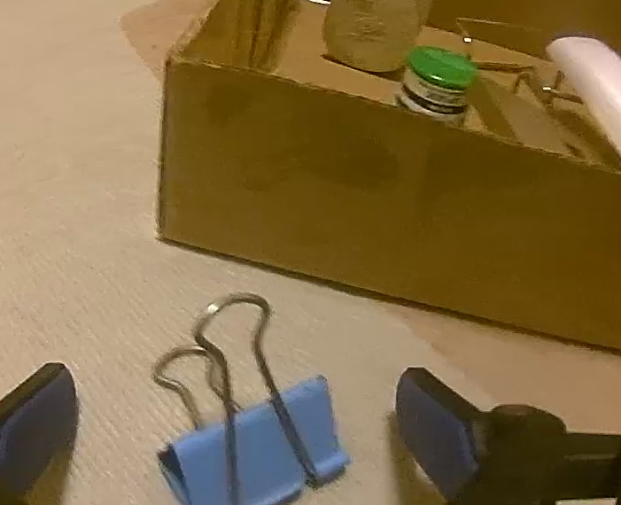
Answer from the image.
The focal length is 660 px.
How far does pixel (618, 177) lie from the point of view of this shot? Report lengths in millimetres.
154 mm
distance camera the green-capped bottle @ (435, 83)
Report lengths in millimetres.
243 mm
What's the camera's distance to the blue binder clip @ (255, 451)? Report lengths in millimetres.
141 mm
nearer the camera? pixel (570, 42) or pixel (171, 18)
Pixel (570, 42)
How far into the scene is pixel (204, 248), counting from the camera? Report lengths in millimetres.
201 mm
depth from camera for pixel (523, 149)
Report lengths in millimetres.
154 mm
